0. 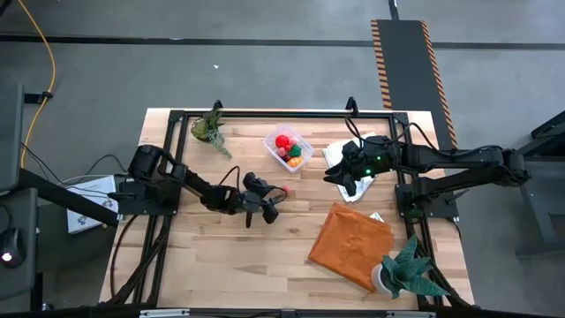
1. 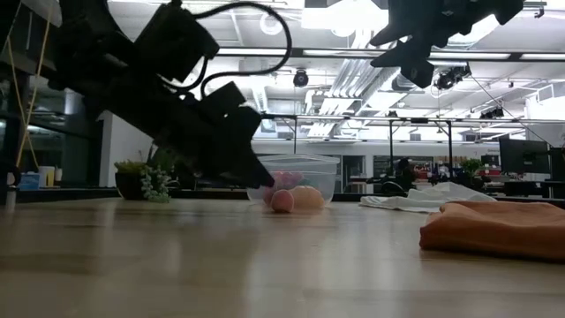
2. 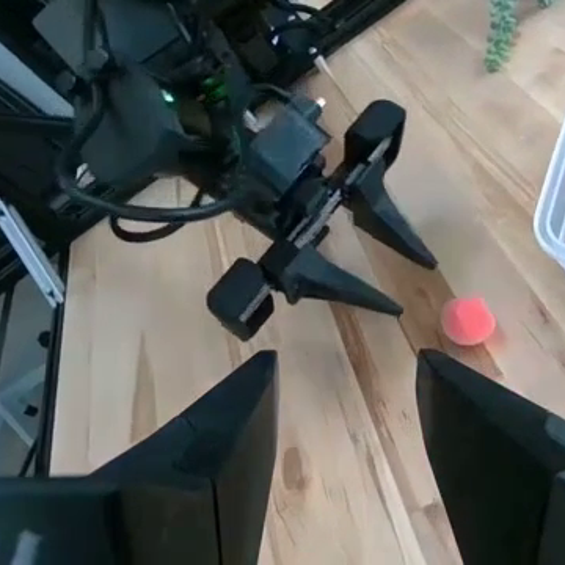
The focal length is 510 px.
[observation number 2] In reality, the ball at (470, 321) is 3.3 centimetres wide.
